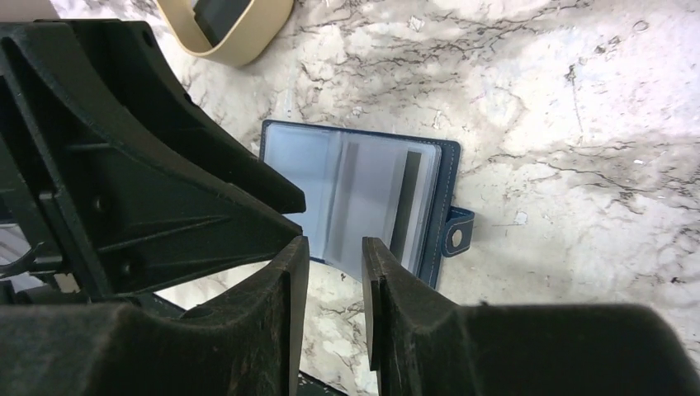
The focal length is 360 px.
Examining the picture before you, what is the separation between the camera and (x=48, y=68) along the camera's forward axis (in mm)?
104

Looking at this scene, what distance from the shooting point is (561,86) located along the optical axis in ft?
0.647

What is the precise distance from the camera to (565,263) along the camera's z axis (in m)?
0.202

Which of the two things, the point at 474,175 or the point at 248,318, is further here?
the point at 474,175

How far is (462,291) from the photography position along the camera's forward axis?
230 millimetres

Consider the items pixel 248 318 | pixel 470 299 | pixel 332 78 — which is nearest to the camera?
pixel 248 318

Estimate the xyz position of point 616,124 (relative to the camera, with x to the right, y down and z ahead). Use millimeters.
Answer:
(139, -40, 187)

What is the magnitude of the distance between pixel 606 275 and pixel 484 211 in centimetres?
7.2

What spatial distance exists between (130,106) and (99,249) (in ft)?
0.231

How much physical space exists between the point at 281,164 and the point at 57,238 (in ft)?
0.525

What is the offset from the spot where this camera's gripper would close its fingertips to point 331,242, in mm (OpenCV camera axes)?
(-9, 12, 112)

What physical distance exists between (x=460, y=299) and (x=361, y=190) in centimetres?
9.6

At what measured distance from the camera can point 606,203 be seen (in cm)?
19.1

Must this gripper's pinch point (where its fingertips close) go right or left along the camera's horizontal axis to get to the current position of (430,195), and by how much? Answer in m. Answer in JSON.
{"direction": "right", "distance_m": 0.055}

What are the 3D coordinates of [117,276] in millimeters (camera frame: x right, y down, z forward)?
(-95, 31, 143)

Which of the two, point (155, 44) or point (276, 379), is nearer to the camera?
point (276, 379)

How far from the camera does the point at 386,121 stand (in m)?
0.247

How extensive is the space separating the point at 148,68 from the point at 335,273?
0.181 m

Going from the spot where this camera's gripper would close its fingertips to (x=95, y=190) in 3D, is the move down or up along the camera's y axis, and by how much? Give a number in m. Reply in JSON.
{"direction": "up", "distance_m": 0.022}

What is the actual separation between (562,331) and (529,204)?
196 millimetres

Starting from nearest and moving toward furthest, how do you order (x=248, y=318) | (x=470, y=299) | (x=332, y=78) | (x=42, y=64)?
(x=248, y=318) < (x=42, y=64) < (x=470, y=299) < (x=332, y=78)

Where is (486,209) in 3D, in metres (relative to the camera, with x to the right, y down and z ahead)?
(0.082, 0.005, 0.220)

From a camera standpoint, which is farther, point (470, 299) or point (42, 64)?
point (470, 299)

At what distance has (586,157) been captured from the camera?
19.4cm

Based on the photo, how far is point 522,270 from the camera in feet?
0.698

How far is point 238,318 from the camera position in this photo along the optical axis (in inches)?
2.64

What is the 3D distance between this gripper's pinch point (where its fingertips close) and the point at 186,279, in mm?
66
